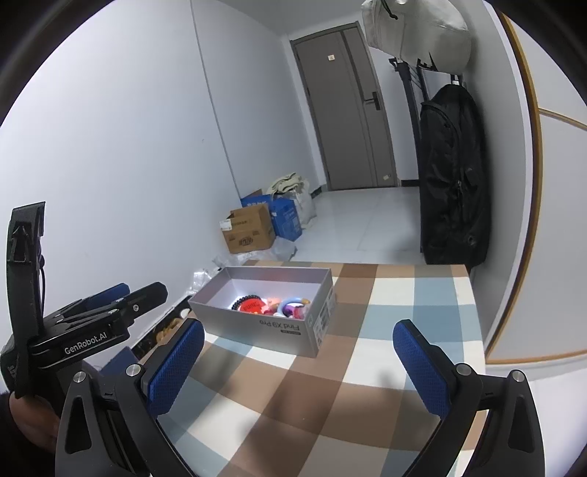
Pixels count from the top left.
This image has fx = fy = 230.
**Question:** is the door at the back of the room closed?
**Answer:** yes, it's closed

**Question:** Can you estimate how far the point at (339,280) is from the checkered tabletop at (367,366)?
**Answer:** ~0.175 m

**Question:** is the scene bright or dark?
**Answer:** bright and well lit

**Question:** Camera-to-point at (370,420) range?
**Answer:** Roughly 0.155 m from the viewpoint.

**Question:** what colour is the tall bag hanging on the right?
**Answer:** black

